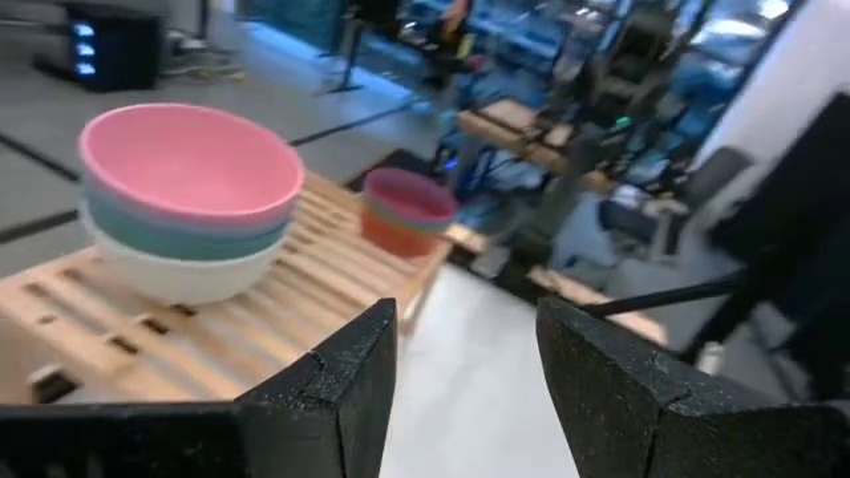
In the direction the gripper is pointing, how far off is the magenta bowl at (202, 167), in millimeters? 274 millimeters
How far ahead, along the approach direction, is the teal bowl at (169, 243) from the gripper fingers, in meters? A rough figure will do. 0.17 meters
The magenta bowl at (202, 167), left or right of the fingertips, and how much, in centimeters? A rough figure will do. Left 21 centimeters
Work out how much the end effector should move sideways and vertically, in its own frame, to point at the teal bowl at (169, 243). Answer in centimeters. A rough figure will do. Left 18 centimeters, down 4 centimeters
